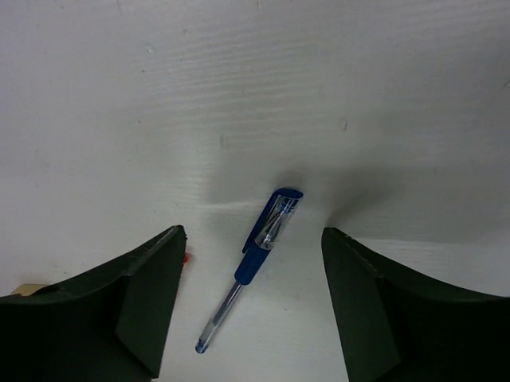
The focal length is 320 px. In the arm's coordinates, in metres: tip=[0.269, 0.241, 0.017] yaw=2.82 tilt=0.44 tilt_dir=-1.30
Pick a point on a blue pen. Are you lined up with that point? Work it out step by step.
Blue pen: pixel (279, 210)
Going straight down, the gripper lands at: (256, 224)
Gap right in the image ≈ 0.012 m
Gap up in the image ≈ 0.011 m
Image right, in the arm's axes = (cos(yaw), sin(yaw)) = (cos(2.82), sin(2.82)) = (-0.949, 0.316)
Image up, in the arm's axes = (-sin(yaw), cos(yaw)) = (-0.316, -0.949)
Move = gap right × image right + gap up × image up = 0.012 × (-0.949, 0.316) + 0.011 × (-0.316, -0.949) = (-0.015, -0.007) m
Goal = tip + move = (0.269, 0.241) + (-0.015, -0.007) = (0.254, 0.234) m
Distance to move = √((-0.015)² + (-0.007)²) = 0.017 m
Lined up (within 0.02 m)? 0.017 < 0.02, so yes
